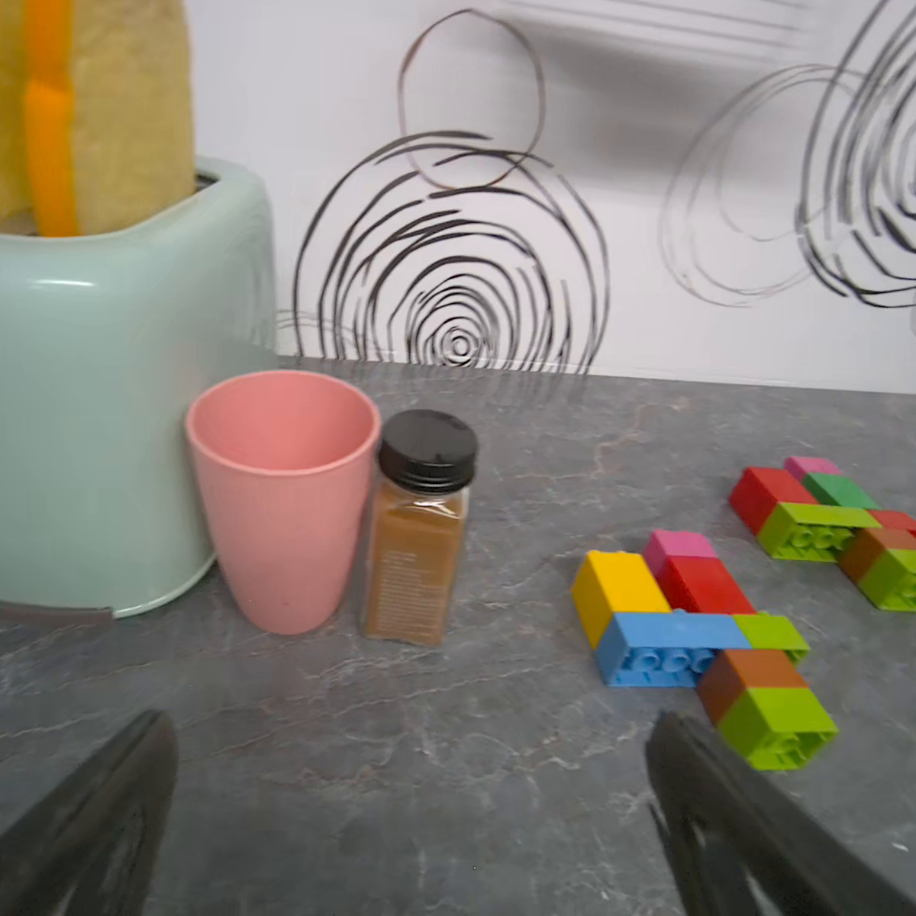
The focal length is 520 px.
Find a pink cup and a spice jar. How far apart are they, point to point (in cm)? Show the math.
Pink cup: pixel (280, 493), depth ≈ 19.2 cm
Spice jar: pixel (418, 523), depth ≈ 21.5 cm
Gap in the image plane ≈ 5.3 cm
Depth gap = 21.5 - 19.2 = 2.3 cm
Distance = √(gap in the image plane² + depth gap²) = √(5.3² + 2.3²) = 5.8 cm
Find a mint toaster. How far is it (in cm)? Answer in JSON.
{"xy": [26, 380], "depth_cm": 17.3}
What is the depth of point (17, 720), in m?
0.213
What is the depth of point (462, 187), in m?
0.457
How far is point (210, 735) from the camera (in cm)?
21.8
